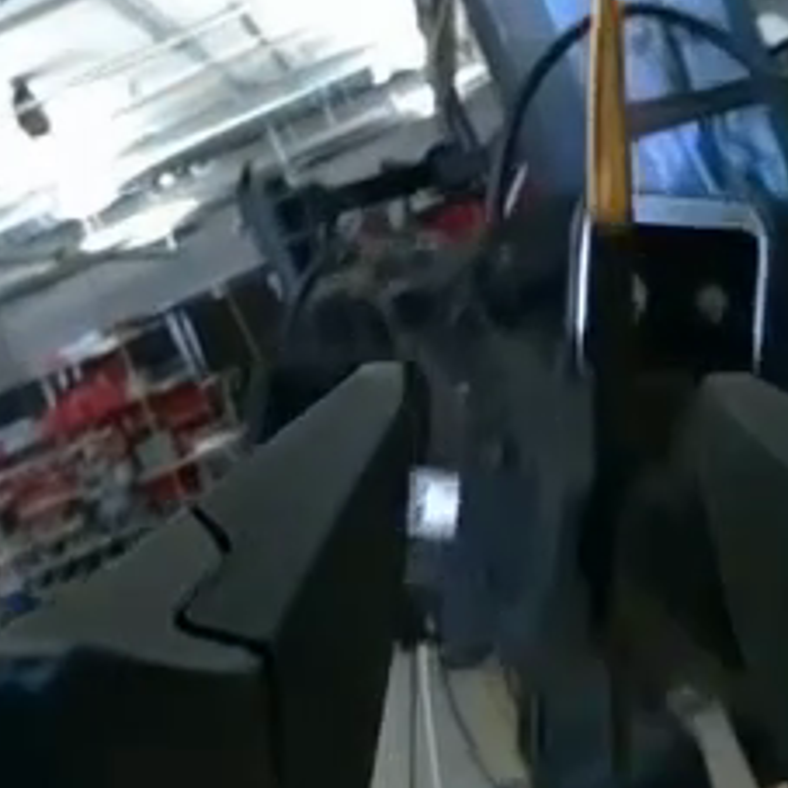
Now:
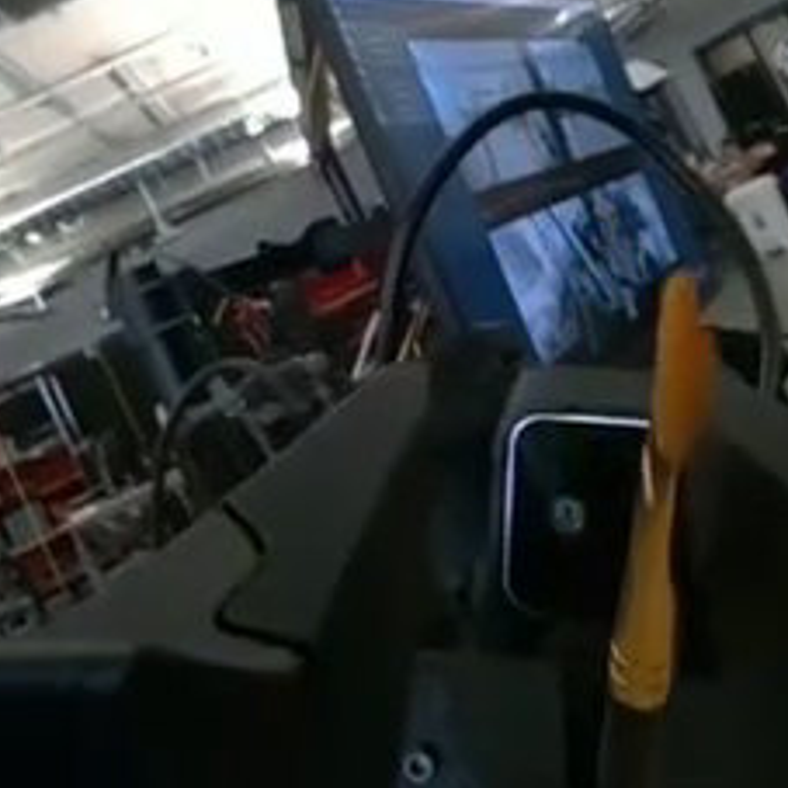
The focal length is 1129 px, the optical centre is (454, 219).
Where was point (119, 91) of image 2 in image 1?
[251, 37]
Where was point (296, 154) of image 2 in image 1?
[421, 103]
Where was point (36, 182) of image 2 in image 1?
[170, 124]
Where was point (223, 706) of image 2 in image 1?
on the gripper
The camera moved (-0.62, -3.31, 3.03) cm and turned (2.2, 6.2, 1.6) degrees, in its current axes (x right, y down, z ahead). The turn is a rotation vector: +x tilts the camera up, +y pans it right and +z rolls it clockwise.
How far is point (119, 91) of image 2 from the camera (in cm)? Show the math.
Match in image 1: (251, 37)
Lens distortion: small
Without the rotation = (251, 37) rotated by (-2.2, -6.2, -1.6) degrees = (119, 85)
Parallax in y = 85 - 91 = -6 px, too small to triangulate
Depth by eye: about 482.5 cm
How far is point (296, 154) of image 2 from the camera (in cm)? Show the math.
Match in image 1: (421, 103)
Lens distortion: small
Without the rotation = (421, 103) rotated by (-2.2, -6.2, -1.6) degrees = (296, 149)
Parallax in y = 149 - 154 = -5 px, too small to triangulate
Depth by eye: about 487.5 cm
